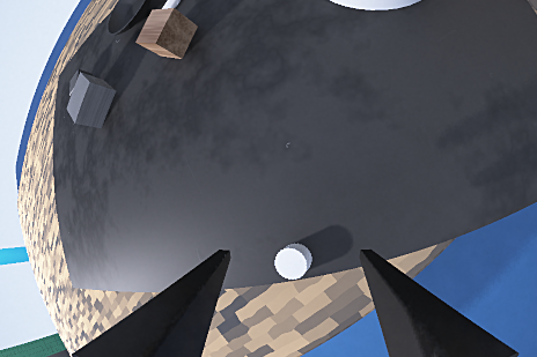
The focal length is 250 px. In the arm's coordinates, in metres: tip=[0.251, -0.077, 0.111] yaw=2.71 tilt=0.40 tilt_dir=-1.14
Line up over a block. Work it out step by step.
Block: at (167, 32)
Spot straight below the gripper: (315, 237)
Gap right in the picture ~ -0.112 m
Gap up in the picture ~ 0.154 m
Picture right, in the arm's axes = (cos(yaw), sin(yaw)) = (cos(2.71), sin(2.71)) = (-0.908, 0.418)
Picture up, in the arm's axes = (-sin(yaw), cos(yaw)) = (-0.418, -0.908)
Move = gap right * picture right + gap up * picture up = -0.112 * (-0.908, 0.418) + 0.154 * (-0.418, -0.908) = (0.037, -0.187) m
New position = tip + move = (0.251, -0.077) + (0.037, -0.187) = (0.288, -0.264) m
Distance to move = sqrt(0.037**2 + (-0.187)**2) = 0.191 m
Lined up to begin with (within 0.02 m)? 0.191 >= 0.02, so no
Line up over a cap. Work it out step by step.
Cap: at (293, 261)
Spot straight below the gripper: (315, 237)
Gap right in the picture ~ -0.010 m
Gap up in the picture ~ -0.012 m
Picture right, in the arm's axes = (cos(yaw), sin(yaw)) = (cos(2.71), sin(2.71)) = (-0.908, 0.418)
Picture up, in the arm's axes = (-sin(yaw), cos(yaw)) = (-0.418, -0.908)
Move = gap right * picture right + gap up * picture up = -0.010 * (-0.908, 0.418) + (-0.012) * (-0.418, -0.908) = (0.014, 0.007) m
New position = tip + move = (0.251, -0.077) + (0.014, 0.007) = (0.265, -0.070) m
Distance to move = sqrt(0.014**2 + 0.007**2) = 0.016 m
Lined up to begin with (within 0.02 m)? 0.016 < 0.02, so yes
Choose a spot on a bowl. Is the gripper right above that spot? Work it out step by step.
Bowl: at (131, 7)
Spot straight below the gripper: (315, 237)
Gap right in the picture ~ -0.234 m
Gap up in the picture ~ 0.258 m
Picture right, in the arm's axes = (cos(yaw), sin(yaw)) = (cos(2.71), sin(2.71)) = (-0.908, 0.418)
Picture up, in the arm's axes = (-sin(yaw), cos(yaw)) = (-0.418, -0.908)
Move = gap right * picture right + gap up * picture up = -0.234 * (-0.908, 0.418) + 0.258 * (-0.418, -0.908) = (0.105, -0.332) m
New position = tip + move = (0.251, -0.077) + (0.105, -0.332) = (0.356, -0.409) m
Distance to move = sqrt(0.105**2 + (-0.332)**2) = 0.348 m
Lined up (within 0.02 m)? 0.348 >= 0.02, so no
